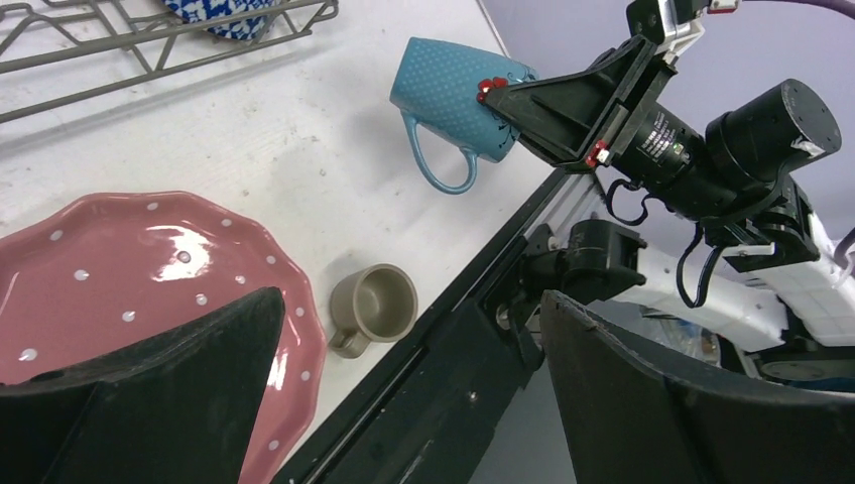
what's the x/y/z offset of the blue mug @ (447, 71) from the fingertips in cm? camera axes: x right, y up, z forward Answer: 2.1, 14.7, 17.2
